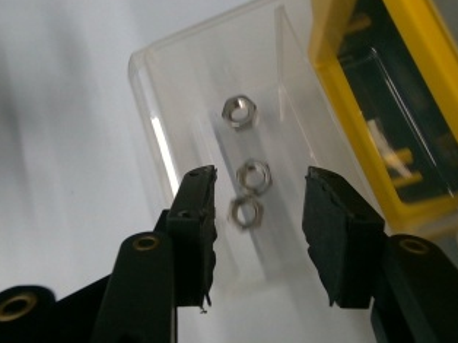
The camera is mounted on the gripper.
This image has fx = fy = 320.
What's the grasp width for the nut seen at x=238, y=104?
roughly 0.021 m
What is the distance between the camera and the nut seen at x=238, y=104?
It's 0.205 m away.
